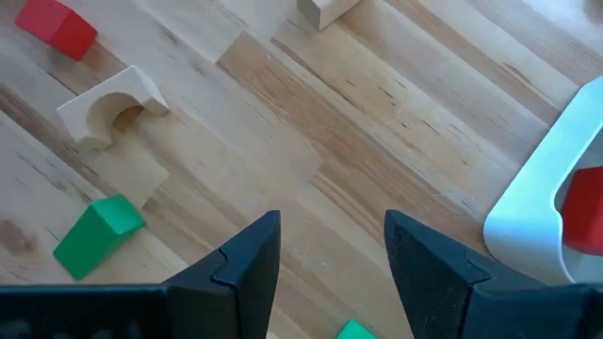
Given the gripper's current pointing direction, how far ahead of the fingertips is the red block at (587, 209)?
Approximately 10.4cm
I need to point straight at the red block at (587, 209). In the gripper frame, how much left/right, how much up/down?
Right by 19.5cm; down by 5.0cm
